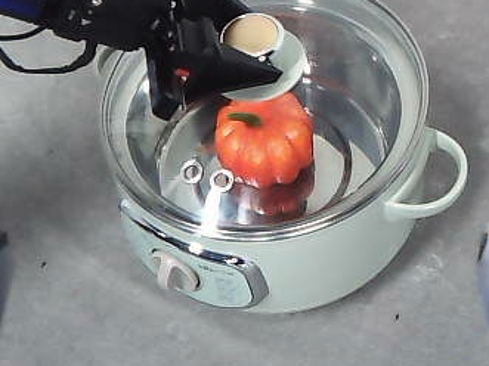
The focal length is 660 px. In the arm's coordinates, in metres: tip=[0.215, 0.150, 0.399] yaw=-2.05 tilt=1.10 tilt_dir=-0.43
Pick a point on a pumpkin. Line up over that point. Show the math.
Pumpkin: pixel (265, 139)
Where the gripper would land: below the image
Gap right in the image ~ -0.008 m
Gap up in the image ~ 0.254 m
Image right, in the arm's axes = (cos(yaw), sin(yaw)) = (cos(-2.05), sin(-2.05)) = (-0.461, -0.887)
Image up, in the arm's axes = (-sin(yaw), cos(yaw)) = (0.887, -0.461)
Move = gap right * image right + gap up * image up = -0.008 * (-0.461, -0.887) + 0.254 * (0.887, -0.461) = (0.229, -0.110) m
New position = tip + move = (0.215, 0.150) + (0.229, -0.110) = (0.444, 0.040) m
Distance to move = sqrt(0.229**2 + (-0.110)**2) = 0.254 m
Lined up before moving (within 0.02 m)? 0.254 >= 0.02, so no
